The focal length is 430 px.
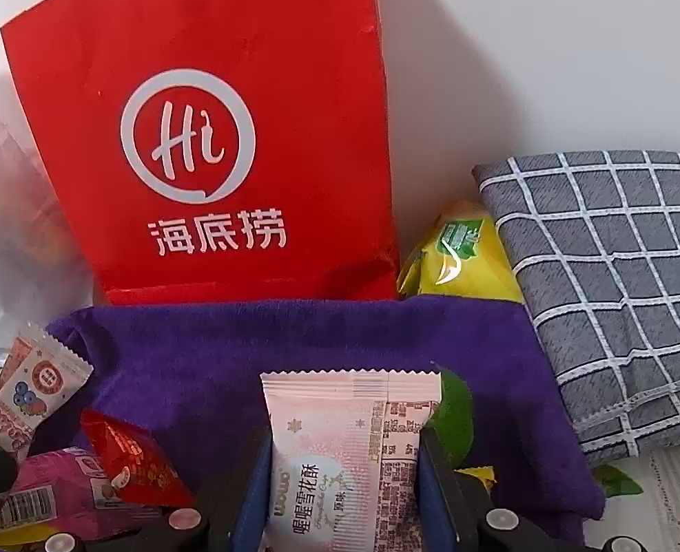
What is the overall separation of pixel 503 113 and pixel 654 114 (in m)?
0.153

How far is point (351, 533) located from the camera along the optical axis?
9.4 cm

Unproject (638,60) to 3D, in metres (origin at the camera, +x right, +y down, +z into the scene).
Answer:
(0.249, -0.195, 0.261)

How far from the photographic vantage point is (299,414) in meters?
0.114

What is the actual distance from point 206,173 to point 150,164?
0.122 ft

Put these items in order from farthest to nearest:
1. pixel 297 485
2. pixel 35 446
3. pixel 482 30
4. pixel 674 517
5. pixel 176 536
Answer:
pixel 482 30
pixel 35 446
pixel 674 517
pixel 297 485
pixel 176 536

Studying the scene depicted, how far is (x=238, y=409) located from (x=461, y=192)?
0.818 feet

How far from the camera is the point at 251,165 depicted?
0.233m

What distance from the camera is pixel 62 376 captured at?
154 millimetres

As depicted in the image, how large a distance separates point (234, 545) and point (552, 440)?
0.172 meters

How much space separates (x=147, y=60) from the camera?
194 millimetres

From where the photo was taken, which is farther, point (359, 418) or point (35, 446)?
point (35, 446)

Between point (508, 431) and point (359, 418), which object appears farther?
point (508, 431)

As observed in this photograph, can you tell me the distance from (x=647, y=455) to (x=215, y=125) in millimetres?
315

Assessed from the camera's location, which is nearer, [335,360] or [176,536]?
[176,536]

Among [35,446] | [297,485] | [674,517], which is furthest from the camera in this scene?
[35,446]

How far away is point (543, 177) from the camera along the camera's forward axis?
0.292m

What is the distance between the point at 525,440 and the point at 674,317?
152 millimetres

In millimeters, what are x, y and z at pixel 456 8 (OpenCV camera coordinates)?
(85, -204, 264)

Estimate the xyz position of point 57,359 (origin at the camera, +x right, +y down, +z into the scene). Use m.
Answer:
(-0.125, 0.033, 0.155)

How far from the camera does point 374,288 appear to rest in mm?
284

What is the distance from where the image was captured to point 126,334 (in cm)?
29.9

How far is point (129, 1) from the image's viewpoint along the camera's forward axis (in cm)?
17.3
